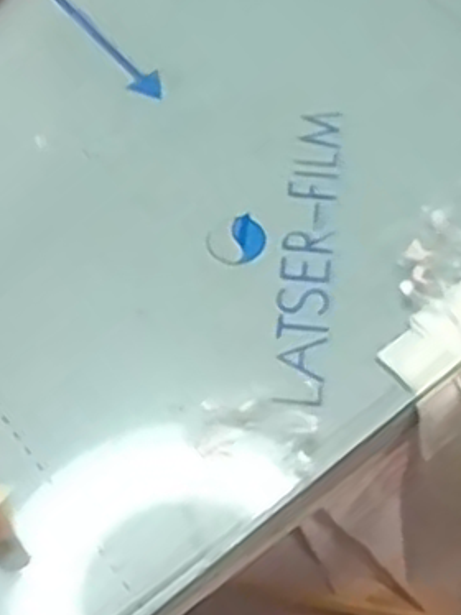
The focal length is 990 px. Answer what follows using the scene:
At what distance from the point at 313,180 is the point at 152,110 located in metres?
0.04

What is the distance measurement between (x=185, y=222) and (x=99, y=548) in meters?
0.07

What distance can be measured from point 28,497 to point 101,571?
19mm

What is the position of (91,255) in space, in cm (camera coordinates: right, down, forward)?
(-3.0, -1.1, 21.5)

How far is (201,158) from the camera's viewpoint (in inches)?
9.00

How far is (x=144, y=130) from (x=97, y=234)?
3.1cm

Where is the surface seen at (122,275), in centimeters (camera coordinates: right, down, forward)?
(-2.3, -0.7, 21.2)

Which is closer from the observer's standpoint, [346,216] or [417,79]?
[346,216]

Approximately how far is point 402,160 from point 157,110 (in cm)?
5.9

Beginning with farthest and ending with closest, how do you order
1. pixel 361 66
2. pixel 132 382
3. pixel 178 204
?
pixel 361 66 > pixel 178 204 > pixel 132 382

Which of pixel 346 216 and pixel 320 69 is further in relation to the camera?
pixel 320 69

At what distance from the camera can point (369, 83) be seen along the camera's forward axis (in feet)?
0.79

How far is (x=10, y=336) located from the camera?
0.20m

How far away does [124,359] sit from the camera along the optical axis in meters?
0.20

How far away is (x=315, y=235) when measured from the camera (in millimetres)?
216

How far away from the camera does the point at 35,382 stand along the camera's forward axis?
0.20 meters

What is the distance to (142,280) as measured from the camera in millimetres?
211

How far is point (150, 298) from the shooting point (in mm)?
209

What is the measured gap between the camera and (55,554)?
17.9cm

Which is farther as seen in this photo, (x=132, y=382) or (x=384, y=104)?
(x=384, y=104)

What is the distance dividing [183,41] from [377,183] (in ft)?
0.21

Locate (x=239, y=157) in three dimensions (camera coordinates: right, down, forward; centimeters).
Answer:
(0.2, -3.5, 22.9)

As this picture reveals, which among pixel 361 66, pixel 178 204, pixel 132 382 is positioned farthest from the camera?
pixel 361 66
